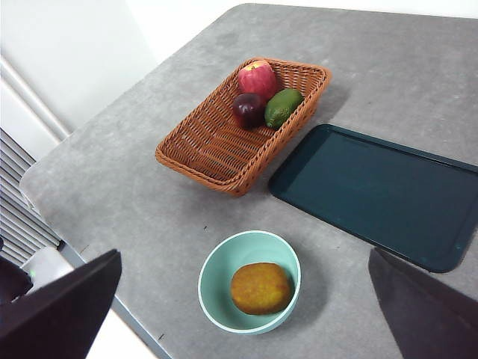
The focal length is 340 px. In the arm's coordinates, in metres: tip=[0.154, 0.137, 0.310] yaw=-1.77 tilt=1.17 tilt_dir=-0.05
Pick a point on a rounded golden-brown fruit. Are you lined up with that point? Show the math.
Rounded golden-brown fruit: at (261, 287)
Where the gripper would land if lowered vertically: below the image
Error right in the image ≈ -0.063 m
Error up in the image ≈ 0.114 m
Image right, in the arm's axes = (cos(yaw), sin(yaw)) = (cos(-1.77), sin(-1.77)) = (-0.198, -0.980)
Image up, in the arm's axes = (-sin(yaw), cos(yaw)) = (0.980, -0.198)
Move = error right * image right + error up * image up = -0.063 * (-0.198, -0.980) + 0.114 * (0.980, -0.198) = (0.124, 0.039) m
New position = tip + move = (0.154, 0.137) + (0.124, 0.039) = (0.278, 0.176) m
Distance to move = sqrt(0.124^2 + 0.039^2) = 0.130 m
Lined up (within 0.02 m)? 0.130 >= 0.02, so no
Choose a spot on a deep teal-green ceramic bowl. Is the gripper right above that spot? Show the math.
Deep teal-green ceramic bowl: at (217, 258)
Where the gripper would land if lowered vertically: below the image
Error right in the image ≈ -0.117 m
Error up in the image ≈ 0.160 m
Image right, in the arm's axes = (cos(yaw), sin(yaw)) = (cos(-1.77), sin(-1.77)) = (-0.198, -0.980)
Image up, in the arm's axes = (-sin(yaw), cos(yaw)) = (0.980, -0.198)
Move = error right * image right + error up * image up = -0.117 * (-0.198, -0.980) + 0.160 * (0.980, -0.198) = (0.180, 0.083) m
New position = tip + move = (0.154, 0.137) + (0.180, 0.083) = (0.334, 0.220) m
Distance to move = sqrt(0.180^2 + 0.083^2) = 0.198 m
Lined up (within 0.02 m)? 0.198 >= 0.02, so no
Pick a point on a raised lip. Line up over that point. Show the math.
Raised lip: at (357, 234)
Where the gripper would land if lowered vertically: below the image
Error right in the image ≈ 0.057 m
Error up in the image ≈ 0.186 m
Image right, in the arm's axes = (cos(yaw), sin(yaw)) = (cos(-1.77), sin(-1.77)) = (-0.198, -0.980)
Image up, in the arm's axes = (-sin(yaw), cos(yaw)) = (0.980, -0.198)
Move = error right * image right + error up * image up = 0.057 * (-0.198, -0.980) + 0.186 * (0.980, -0.198) = (0.171, -0.093) m
New position = tip + move = (0.154, 0.137) + (0.171, -0.093) = (0.325, 0.044) m
Distance to move = sqrt(0.171^2 + (-0.093)^2) = 0.195 m
Lined up already (within 0.02 m)? 0.195 >= 0.02, so no
